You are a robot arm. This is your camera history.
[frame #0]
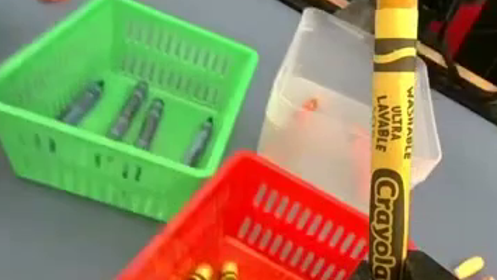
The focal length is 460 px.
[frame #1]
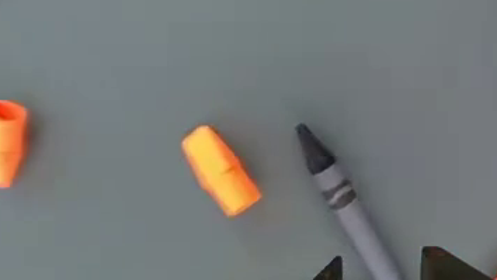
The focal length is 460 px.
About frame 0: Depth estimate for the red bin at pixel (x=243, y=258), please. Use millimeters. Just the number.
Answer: 263
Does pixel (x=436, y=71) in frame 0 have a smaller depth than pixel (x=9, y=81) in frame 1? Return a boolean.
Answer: False
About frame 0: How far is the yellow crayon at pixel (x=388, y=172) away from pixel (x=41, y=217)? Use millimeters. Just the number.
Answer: 216
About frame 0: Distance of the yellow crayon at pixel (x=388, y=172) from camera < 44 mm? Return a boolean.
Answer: False
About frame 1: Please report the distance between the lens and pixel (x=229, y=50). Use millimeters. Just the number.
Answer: 127
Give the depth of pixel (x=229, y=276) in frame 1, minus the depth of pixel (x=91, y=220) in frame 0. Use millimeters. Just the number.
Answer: -122
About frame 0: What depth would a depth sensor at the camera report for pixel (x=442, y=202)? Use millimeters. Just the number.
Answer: 374
